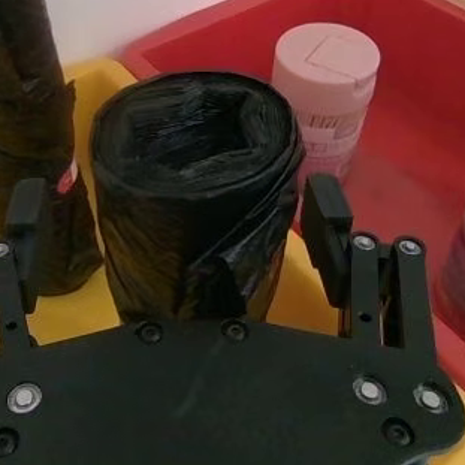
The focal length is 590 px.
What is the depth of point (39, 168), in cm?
22.1
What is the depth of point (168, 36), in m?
0.33
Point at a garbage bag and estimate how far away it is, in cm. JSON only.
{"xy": [199, 144], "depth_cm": 13.8}
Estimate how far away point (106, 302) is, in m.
0.28
